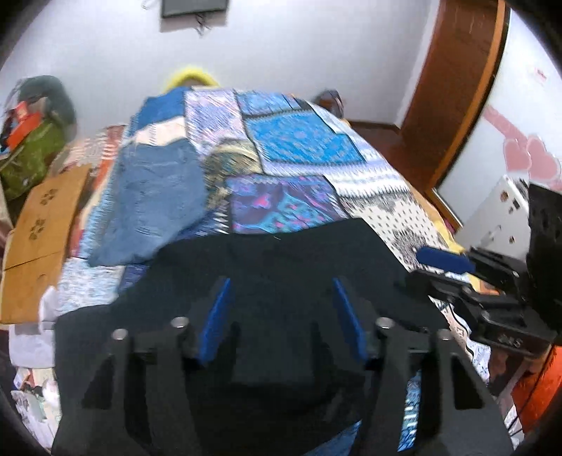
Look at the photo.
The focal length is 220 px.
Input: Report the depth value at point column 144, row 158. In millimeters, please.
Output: 412mm
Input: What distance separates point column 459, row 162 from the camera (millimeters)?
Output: 1016mm
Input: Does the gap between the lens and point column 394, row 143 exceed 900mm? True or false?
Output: True
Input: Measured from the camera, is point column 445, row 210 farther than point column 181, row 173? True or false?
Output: True
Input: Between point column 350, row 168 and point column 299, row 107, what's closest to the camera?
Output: Point column 350, row 168
